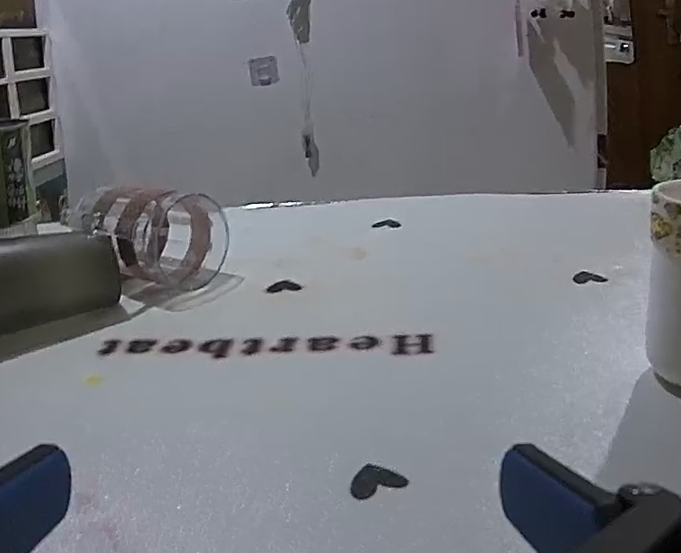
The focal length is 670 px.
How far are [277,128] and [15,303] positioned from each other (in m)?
0.947

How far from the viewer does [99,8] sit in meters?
1.258

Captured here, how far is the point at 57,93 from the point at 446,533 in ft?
4.465

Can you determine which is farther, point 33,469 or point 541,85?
point 541,85

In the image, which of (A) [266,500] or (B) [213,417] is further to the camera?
(B) [213,417]

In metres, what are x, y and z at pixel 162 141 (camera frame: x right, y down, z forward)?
(-0.370, -0.285, 1.351)

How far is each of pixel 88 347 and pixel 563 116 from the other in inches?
43.02

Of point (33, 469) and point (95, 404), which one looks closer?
point (33, 469)

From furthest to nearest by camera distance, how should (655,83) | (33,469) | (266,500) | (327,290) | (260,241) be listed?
1. (655,83)
2. (260,241)
3. (327,290)
4. (266,500)
5. (33,469)

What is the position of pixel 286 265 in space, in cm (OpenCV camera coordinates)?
(-4.5, -0.9, 56.0)

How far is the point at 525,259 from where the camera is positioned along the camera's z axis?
0.528m

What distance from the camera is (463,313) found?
0.439 metres

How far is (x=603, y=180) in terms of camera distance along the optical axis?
1.304 metres

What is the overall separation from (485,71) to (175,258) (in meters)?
0.919

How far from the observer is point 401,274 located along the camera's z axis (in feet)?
1.709

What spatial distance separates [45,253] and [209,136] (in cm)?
93.5

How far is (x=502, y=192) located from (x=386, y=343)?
97.9cm

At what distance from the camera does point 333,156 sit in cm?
133.2

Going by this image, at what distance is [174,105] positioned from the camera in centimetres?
132.4

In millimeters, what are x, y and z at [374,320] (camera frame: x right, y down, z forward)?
(23, 29, 441)

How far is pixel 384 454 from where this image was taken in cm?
29.9

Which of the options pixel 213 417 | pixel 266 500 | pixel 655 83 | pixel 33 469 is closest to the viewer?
pixel 33 469

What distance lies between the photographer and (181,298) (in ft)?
1.654
